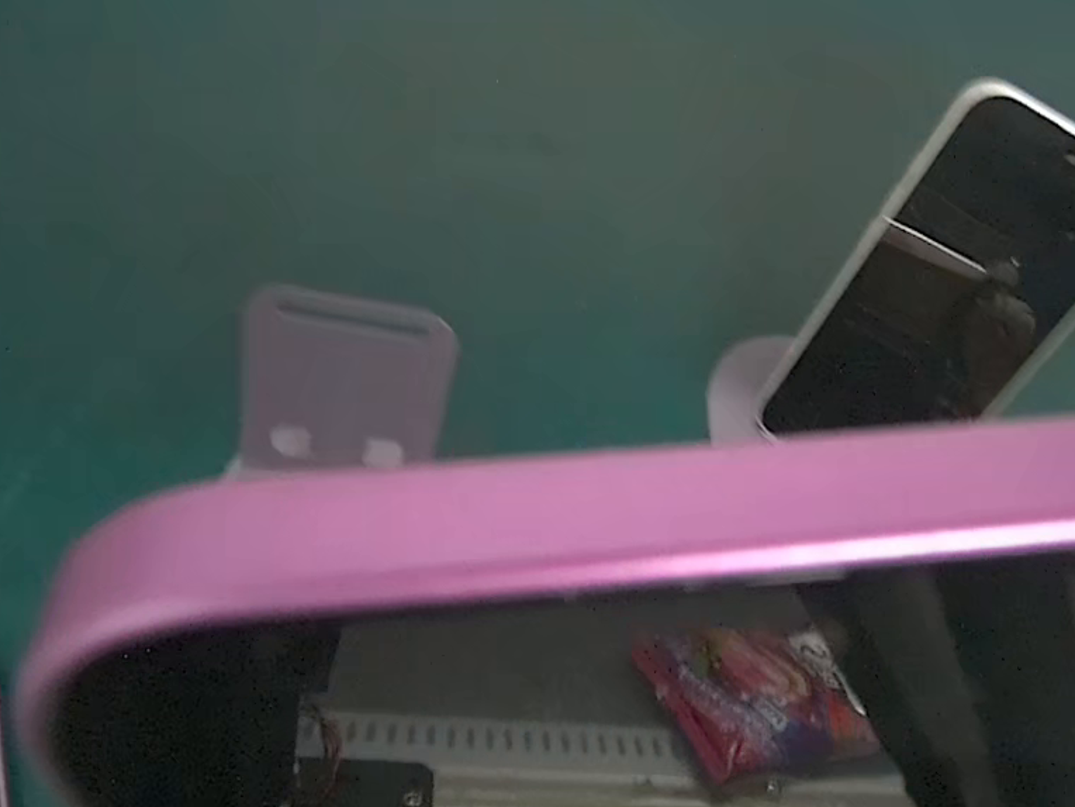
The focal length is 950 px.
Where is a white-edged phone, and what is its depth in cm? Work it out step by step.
Location: (1020, 214)
Opposite edges: (863, 235), (1042, 359)
Span in the image = √((1042 - 863)² + (359 - 235)²) = 218 px
Physical span ≈ 7.3 cm
Distance from the camera = focal length × physical span / span in the image = 950 × 7.3 / 218 = 31.8 cm
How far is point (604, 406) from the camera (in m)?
0.402
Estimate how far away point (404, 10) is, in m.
0.447
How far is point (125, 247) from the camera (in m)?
0.372
